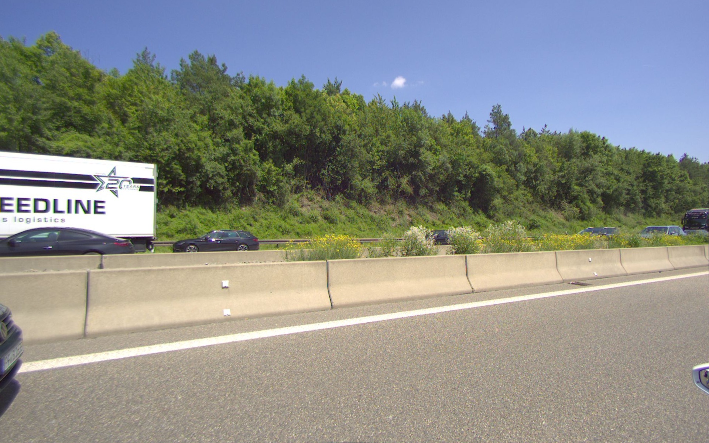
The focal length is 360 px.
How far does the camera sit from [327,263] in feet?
21.6

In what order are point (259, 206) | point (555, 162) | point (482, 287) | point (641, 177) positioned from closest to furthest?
point (482, 287)
point (259, 206)
point (555, 162)
point (641, 177)

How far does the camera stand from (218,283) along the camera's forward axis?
221 inches

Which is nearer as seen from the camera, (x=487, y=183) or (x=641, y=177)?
(x=487, y=183)

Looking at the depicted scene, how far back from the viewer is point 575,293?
8096 mm

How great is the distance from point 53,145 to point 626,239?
111 feet

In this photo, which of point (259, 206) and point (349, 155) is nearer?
point (259, 206)

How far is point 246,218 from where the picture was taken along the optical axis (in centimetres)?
3148

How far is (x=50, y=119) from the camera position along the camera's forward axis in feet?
89.0

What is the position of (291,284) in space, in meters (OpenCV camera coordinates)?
(-1.11, 0.98, 6.16)

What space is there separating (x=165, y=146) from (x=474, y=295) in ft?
94.8

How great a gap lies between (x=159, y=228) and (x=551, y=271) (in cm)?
1449

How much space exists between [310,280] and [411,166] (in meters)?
40.4

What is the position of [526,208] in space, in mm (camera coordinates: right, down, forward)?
(25087, -2317, 54022)

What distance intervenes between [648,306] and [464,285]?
331 cm

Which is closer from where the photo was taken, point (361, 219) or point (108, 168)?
point (108, 168)

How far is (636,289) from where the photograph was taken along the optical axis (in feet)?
27.9

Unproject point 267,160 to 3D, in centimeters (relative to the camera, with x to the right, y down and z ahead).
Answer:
(-827, -564, 3356)

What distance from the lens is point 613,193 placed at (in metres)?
65.6

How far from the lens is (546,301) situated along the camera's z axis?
23.3 feet

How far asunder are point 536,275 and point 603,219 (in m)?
66.1

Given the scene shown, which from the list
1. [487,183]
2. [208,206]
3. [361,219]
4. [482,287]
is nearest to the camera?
[482,287]

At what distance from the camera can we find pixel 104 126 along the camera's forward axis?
2727cm
